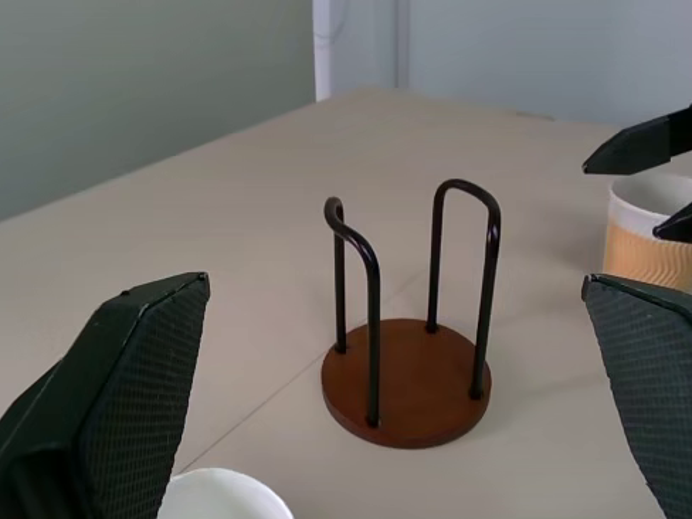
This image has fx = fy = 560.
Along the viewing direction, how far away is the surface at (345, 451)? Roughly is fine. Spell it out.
Twelve inches
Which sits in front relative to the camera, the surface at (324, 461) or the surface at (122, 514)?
The surface at (122, 514)
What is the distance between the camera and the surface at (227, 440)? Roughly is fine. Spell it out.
Thirteen inches
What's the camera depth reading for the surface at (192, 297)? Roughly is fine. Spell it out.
Four inches
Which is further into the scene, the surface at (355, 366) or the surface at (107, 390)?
The surface at (355, 366)
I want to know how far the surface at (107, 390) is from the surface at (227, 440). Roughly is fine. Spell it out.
Eleven inches
